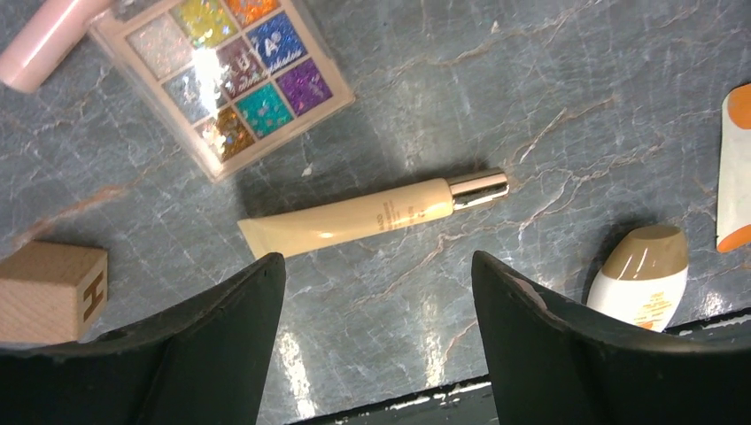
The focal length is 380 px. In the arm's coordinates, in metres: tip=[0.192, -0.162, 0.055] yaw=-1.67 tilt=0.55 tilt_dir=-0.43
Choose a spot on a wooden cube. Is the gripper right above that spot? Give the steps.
Wooden cube: pixel (53, 274)
Spot straight below the gripper: (364, 231)
Offset right in the picture ≈ -0.125 m
Offset up in the picture ≈ -0.003 m
Picture right, in the arm's axes = (cos(yaw), sin(yaw)) = (cos(-1.67), sin(-1.67)) = (-0.099, -0.995)
Picture up, in the arm's axes = (-sin(yaw), cos(yaw)) = (0.995, -0.099)
Move = offset right × picture right + offset up × picture up = -0.125 × (-0.099, -0.995) + (-0.003) × (0.995, -0.099) = (0.009, 0.125) m
New position = tip + move = (0.192, -0.162) + (0.009, 0.125) = (0.201, -0.037) m
Length of the move = √(0.009² + 0.125²) = 0.125 m
Lined up (within 0.02 m)? 0.125 ≥ 0.02, so no
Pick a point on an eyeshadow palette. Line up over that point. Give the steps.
Eyeshadow palette: pixel (225, 61)
Spot straight below the gripper: (364, 231)
Offset right in the picture ≈ -0.052 m
Offset up in the picture ≈ 0.074 m
Picture right, in the arm's axes = (cos(yaw), sin(yaw)) = (cos(-1.67), sin(-1.67)) = (-0.099, -0.995)
Picture up, in the arm's axes = (-sin(yaw), cos(yaw)) = (0.995, -0.099)
Move = offset right × picture right + offset up × picture up = -0.052 × (-0.099, -0.995) + 0.074 × (0.995, -0.099) = (0.079, 0.044) m
New position = tip + move = (0.192, -0.162) + (0.079, 0.044) = (0.271, -0.118) m
Length of the move = √(0.079² + 0.044²) = 0.090 m
Lined up before moving (within 0.02 m)? 0.090 ≥ 0.02, so no
